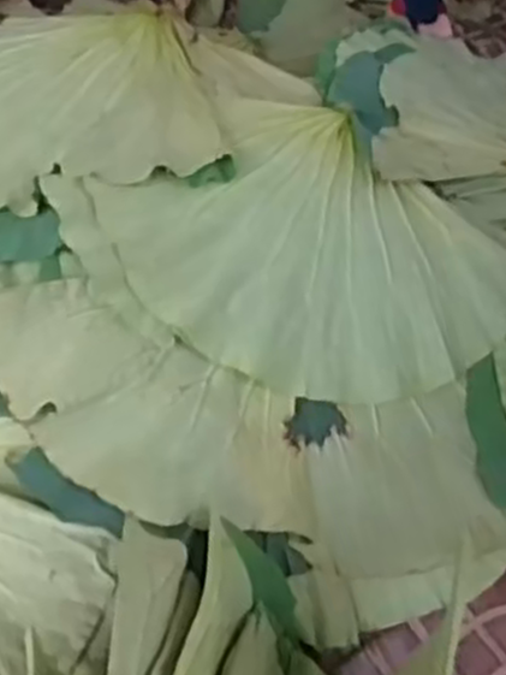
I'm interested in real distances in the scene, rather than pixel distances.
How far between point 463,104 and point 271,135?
14.67 inches

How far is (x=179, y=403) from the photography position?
3.330 ft

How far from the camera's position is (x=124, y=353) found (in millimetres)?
1021

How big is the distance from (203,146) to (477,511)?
20.57 inches

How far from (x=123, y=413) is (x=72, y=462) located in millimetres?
72

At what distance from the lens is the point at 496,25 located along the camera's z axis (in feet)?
5.76

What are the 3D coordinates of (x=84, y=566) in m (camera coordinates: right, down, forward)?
(-0.164, 0.221, 0.936)

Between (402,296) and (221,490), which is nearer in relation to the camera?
(221,490)

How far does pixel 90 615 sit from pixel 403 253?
0.54 metres

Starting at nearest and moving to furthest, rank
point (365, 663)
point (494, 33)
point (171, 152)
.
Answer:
1. point (365, 663)
2. point (171, 152)
3. point (494, 33)

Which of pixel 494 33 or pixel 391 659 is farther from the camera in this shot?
pixel 494 33

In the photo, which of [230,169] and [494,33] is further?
[494,33]

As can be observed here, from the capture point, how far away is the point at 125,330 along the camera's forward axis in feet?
3.35

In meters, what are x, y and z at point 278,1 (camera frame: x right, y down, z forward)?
(0.050, -0.679, 1.806)

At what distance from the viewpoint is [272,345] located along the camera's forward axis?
1.06m

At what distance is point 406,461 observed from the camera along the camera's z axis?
1.07m

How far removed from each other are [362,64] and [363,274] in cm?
40.8

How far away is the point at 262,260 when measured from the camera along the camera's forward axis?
107.7 cm

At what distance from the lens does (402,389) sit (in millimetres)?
1091

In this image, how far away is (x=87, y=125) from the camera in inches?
44.73

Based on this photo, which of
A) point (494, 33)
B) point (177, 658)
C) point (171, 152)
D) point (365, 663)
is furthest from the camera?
point (494, 33)

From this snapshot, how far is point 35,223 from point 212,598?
479 millimetres

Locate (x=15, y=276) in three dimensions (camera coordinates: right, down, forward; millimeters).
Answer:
(-265, -70, 1038)
